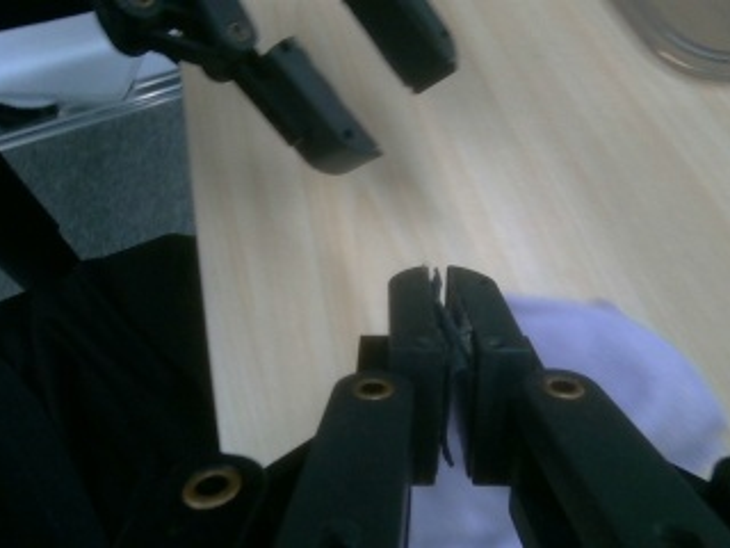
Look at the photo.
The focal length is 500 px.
Q: What's the distance from my viewpoint to the point at 560,165?
A: ~18.9 centimeters
Q: How far away from the viewer does the point at 142,174 sit?
A: ~103.8 centimeters
Q: How far from the camera would you say the point at 226,348 is?
A: ~17.4 centimeters
